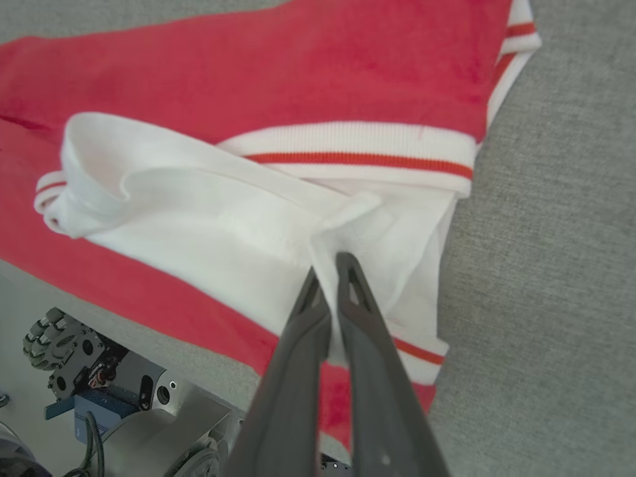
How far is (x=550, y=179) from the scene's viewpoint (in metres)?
0.106

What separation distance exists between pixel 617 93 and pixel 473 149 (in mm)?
46

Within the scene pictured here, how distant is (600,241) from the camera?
0.103 m

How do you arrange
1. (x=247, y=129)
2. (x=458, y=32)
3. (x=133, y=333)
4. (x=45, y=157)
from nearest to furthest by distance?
(x=458, y=32), (x=247, y=129), (x=45, y=157), (x=133, y=333)

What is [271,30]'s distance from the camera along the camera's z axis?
4.86 inches

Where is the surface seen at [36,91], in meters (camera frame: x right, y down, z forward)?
(-0.149, -0.078, 0.169)

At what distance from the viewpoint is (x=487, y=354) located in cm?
12.0

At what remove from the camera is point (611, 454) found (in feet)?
0.361

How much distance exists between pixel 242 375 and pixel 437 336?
10.0 centimetres

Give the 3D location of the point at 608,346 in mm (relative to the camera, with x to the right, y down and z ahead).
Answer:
(98, 36, 106)

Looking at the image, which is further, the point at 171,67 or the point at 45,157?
the point at 45,157

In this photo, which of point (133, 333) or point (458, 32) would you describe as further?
point (133, 333)

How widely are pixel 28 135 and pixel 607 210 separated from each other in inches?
10.39

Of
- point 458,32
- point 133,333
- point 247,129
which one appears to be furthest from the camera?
point 133,333

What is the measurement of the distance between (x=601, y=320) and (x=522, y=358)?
2.8cm

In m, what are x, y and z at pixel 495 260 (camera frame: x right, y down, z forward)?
(0.063, 0.008, 0.114)

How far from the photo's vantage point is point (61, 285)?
0.193m

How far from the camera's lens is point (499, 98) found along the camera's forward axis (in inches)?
4.26

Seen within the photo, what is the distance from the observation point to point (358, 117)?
0.372 feet

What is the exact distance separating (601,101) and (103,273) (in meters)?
0.234

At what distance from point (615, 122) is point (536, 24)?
41 millimetres

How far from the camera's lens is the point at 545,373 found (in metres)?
0.114
